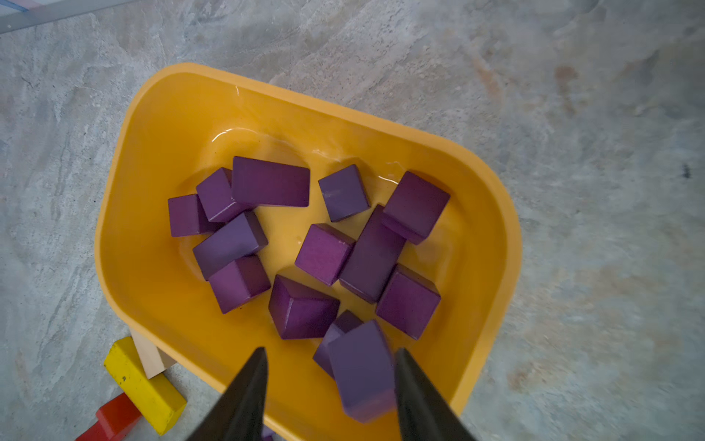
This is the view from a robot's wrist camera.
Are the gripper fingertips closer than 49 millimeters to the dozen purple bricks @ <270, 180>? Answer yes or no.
No.
